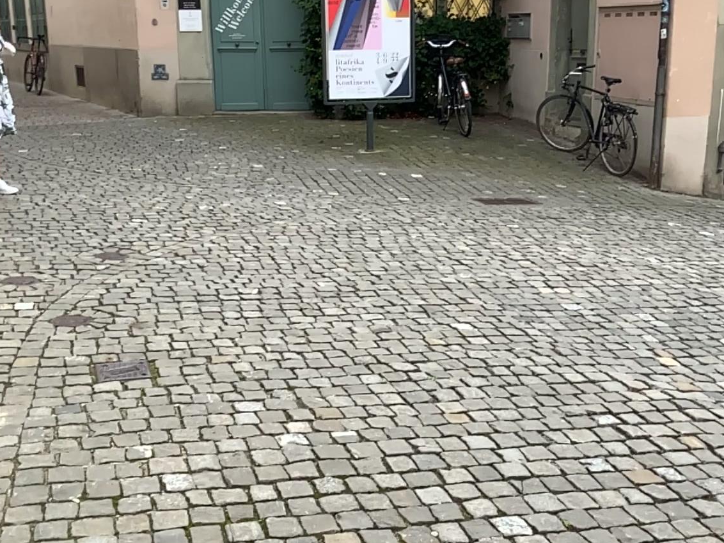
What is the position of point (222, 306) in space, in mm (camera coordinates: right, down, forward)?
(-682, 172, 4984)

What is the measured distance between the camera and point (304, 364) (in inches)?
167

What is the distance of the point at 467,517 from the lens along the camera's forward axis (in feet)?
9.73

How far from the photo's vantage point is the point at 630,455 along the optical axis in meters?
3.51

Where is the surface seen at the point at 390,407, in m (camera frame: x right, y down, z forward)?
(0.11, 0.51, 3.80)

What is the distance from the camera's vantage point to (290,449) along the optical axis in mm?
3356

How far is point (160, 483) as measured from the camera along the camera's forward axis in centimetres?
307

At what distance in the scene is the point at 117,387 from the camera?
385cm

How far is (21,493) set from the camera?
2.97m

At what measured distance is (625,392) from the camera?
4152 millimetres

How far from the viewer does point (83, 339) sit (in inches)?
173
